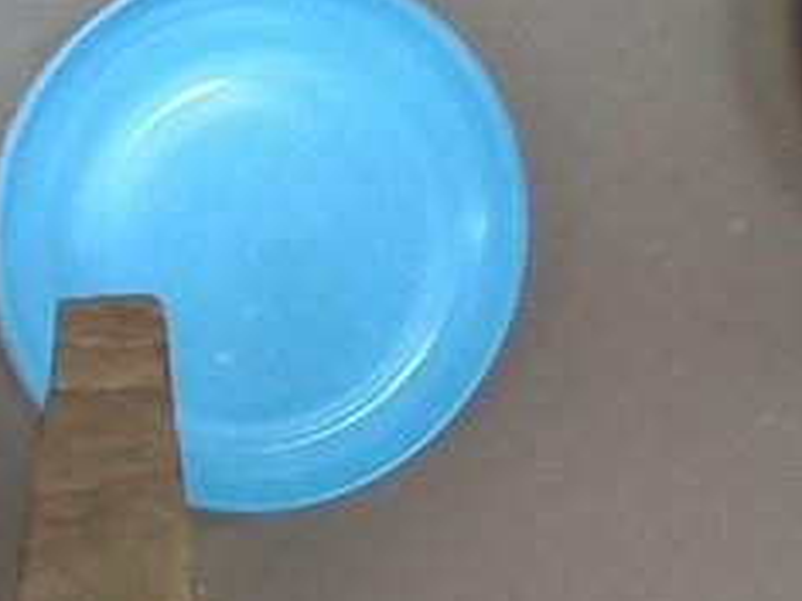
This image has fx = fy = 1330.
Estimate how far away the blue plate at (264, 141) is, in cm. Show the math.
True size ≈ 19.9 cm
Opposite edges: (38, 78), (487, 371)
Size in pixels = √((487 − 38)² + (371 − 78)²) = 536 px
Depth = focal length × true size ÷ size in pixels = 1330 × 19.9 ÷ 536 = 49.4 cm
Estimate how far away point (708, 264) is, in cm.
54.0
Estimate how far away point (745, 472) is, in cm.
57.1
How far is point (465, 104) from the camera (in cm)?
48.4
